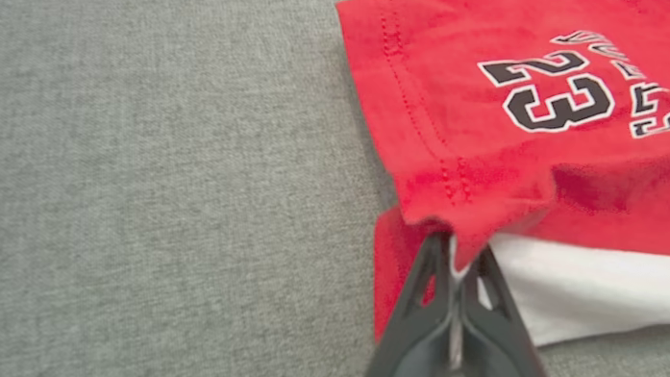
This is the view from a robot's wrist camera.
How far off is the point at <343, 83> from whoever took this picture, in mm?
Answer:
156 millimeters
i need the depth for the point at <329, 124>
Answer in mm.
Answer:
146 millimeters
Tell me the distance from the viewpoint to the point at <340, 265>. Answer in mm.
Answer:
122 millimeters
Estimate depth: the point at <306, 110>. Answer in mm.
Answer:
149 millimeters
Tell me the distance between the camera and the point at <636, 275>. Answer in mm.
Answer:
108 millimeters
For this photo, is the point at <432, 202> or the point at <274, 132> closer to the camera?
Answer:
The point at <432, 202>
How far is the point at <432, 202> to the point at <340, 265>, in mm?
Answer:
30 millimeters
